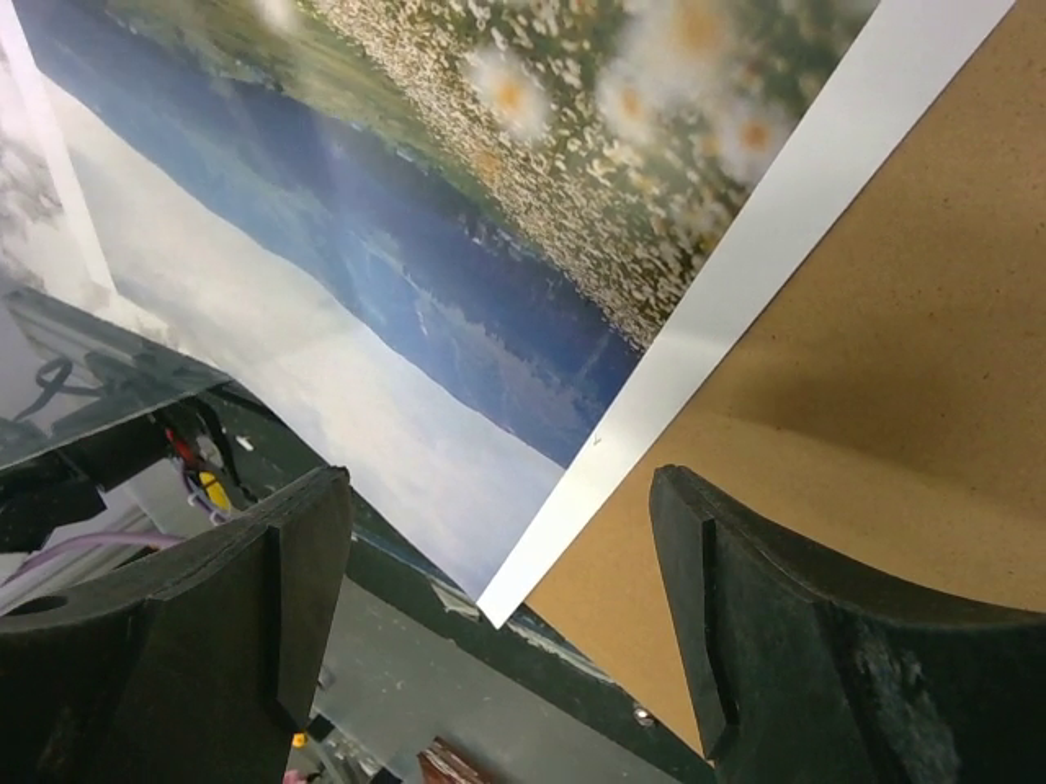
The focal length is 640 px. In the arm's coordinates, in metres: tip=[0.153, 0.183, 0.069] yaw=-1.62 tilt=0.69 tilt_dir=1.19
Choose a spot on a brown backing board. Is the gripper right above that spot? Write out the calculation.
Brown backing board: pixel (873, 417)
Spot straight below the gripper: (617, 375)
Gap right in the image ≈ 0.064 m
Gap up in the image ≈ 0.016 m (measured parallel to the ground, though from here the point appears below the landing spot)
Image right, in the arm's axes = (cos(yaw), sin(yaw)) = (cos(-1.62), sin(-1.62)) = (-0.049, -0.999)
Image up, in the arm's axes = (-sin(yaw), cos(yaw)) = (0.999, -0.049)
Move = gap right × image right + gap up × image up = 0.064 × (-0.049, -0.999) + 0.016 × (0.999, -0.049) = (0.013, -0.065) m
Target = tip + move = (0.153, 0.183) + (0.013, -0.065) = (0.166, 0.118) m
Length of the move = √(0.013² + (-0.065)²) = 0.066 m
Lined up (within 0.02 m)? 0.066 ≥ 0.02, so no
